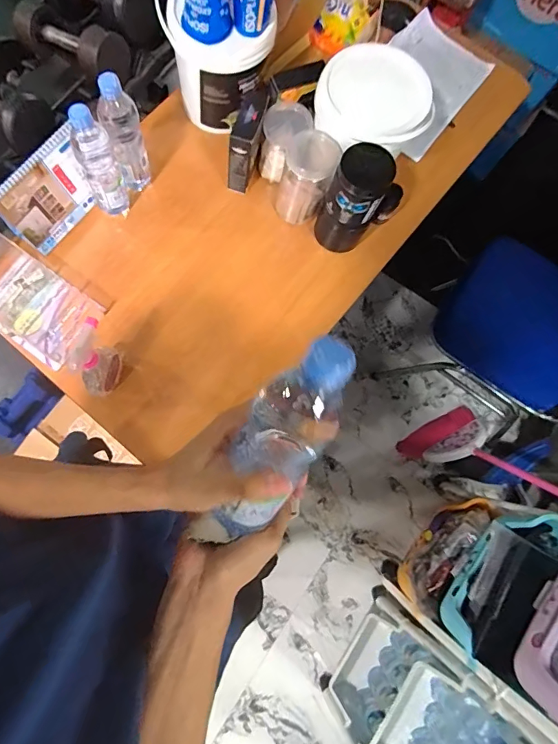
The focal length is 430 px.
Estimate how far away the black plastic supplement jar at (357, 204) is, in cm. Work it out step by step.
Edge pixels: (383, 147), (336, 253)
Actual size ≈ 21.9 cm
Size in the image = √((383 − 336)² + (253 − 147)²) = 116 px
Depth = focal length × actual size ÷ size in the image = 430 × 21.9 ÷ 116 = 81.2 cm
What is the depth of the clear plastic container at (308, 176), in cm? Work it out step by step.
Edge pixels: (322, 132), (286, 223)
Actual size ≈ 19.3 cm
Size in the image = √((322 − 286)² + (223 − 132)²) = 98 px
Depth = focal length × actual size ÷ size in the image = 430 × 19.3 ÷ 98 = 84.7 cm
